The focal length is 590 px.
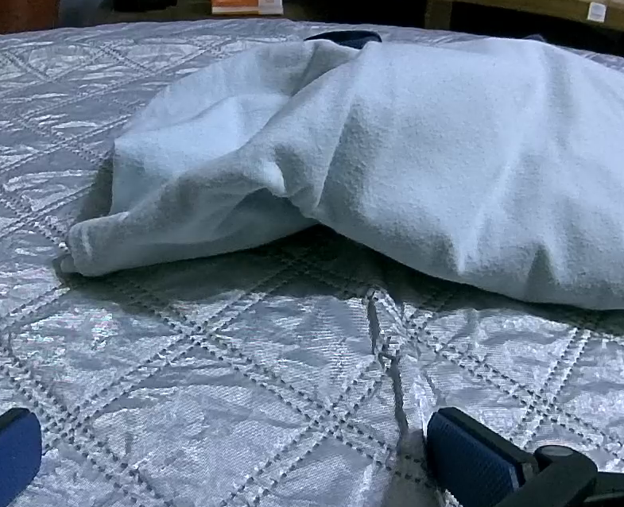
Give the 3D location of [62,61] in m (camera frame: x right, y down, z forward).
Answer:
(-0.179, -0.144, 0.395)

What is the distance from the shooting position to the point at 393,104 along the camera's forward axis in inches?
8.09

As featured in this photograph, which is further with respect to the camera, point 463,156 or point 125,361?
point 463,156

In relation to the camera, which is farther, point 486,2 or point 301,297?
point 486,2

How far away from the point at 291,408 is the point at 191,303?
56 mm

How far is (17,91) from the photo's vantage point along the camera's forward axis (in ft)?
1.15

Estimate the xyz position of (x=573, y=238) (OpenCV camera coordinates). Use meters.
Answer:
(0.100, -0.006, 0.212)

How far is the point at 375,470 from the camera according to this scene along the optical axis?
0.523ft

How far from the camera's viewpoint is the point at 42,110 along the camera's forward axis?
0.33m

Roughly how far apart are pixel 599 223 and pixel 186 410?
16.7 cm

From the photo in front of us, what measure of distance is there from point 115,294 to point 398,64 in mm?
135

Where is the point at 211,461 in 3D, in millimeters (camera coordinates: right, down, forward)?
(-27, 58, 157)

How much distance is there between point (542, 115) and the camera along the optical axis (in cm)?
24.3

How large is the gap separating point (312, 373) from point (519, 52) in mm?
184

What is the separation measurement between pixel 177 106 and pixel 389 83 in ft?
0.35

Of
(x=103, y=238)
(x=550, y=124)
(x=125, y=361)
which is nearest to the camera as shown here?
(x=125, y=361)

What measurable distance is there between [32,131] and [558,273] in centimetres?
27.5

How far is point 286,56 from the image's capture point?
0.919 feet

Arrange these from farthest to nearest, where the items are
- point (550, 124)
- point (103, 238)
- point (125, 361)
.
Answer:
point (550, 124) → point (103, 238) → point (125, 361)

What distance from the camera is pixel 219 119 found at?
240 mm

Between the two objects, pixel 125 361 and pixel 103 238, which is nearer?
pixel 125 361

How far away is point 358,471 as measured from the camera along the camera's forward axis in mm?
158

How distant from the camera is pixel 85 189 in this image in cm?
25.7
